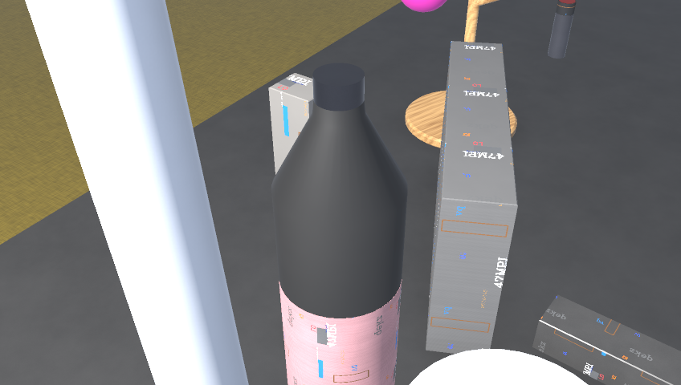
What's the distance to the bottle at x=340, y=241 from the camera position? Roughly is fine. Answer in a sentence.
It's about 39 centimeters away.
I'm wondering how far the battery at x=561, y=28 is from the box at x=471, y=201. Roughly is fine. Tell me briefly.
Roughly 39 centimeters.
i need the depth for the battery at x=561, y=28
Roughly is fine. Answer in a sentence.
The battery at x=561, y=28 sits about 79 centimeters away.
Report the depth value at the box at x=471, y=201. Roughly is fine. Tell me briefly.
Somewhere near 50 centimeters.
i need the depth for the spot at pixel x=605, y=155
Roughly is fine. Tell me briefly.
Somewhere near 87 centimeters.
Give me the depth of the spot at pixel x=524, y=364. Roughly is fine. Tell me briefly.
Roughly 58 centimeters.
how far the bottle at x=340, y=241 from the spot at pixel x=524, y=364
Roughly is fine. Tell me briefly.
About 27 centimeters.
